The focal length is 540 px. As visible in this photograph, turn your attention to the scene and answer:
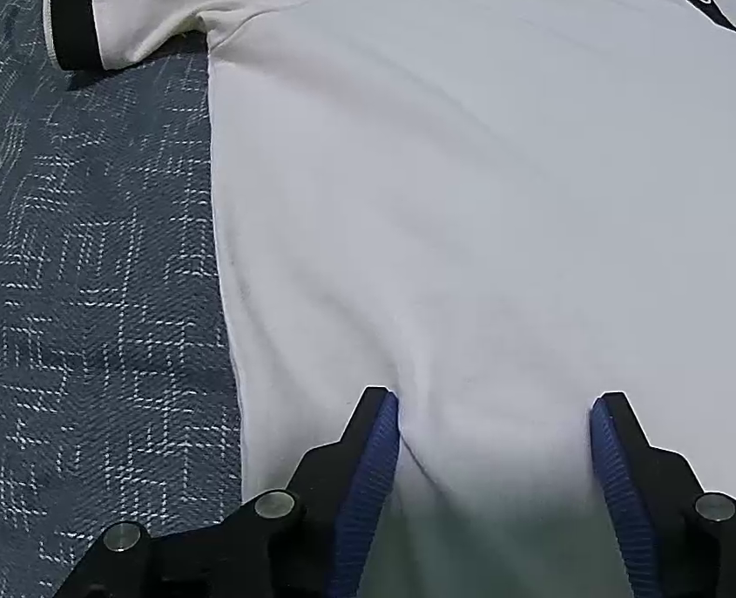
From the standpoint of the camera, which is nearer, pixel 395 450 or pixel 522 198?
pixel 395 450

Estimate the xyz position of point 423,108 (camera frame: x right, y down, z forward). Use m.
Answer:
(0.015, -0.058, 0.158)

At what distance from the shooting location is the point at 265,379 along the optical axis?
118mm

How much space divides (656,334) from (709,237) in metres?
0.045

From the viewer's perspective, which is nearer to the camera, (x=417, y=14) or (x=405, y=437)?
(x=405, y=437)

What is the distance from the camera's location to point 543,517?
103 mm

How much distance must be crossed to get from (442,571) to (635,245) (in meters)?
0.102

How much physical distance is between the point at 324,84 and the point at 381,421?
4.19 inches

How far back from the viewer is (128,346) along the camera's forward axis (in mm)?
122

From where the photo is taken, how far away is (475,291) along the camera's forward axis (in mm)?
128

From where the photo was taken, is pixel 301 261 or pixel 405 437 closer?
pixel 405 437

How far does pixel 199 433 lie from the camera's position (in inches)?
4.48

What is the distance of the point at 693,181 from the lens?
0.155 metres

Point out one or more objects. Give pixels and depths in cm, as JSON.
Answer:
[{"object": "white polo shirt", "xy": [536, 154], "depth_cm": 15.3}]

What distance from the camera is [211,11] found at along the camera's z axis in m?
0.163

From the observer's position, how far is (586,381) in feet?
0.389

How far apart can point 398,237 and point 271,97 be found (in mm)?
63

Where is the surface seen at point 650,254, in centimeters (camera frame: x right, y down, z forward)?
(7.9, -1.2, 13.9)
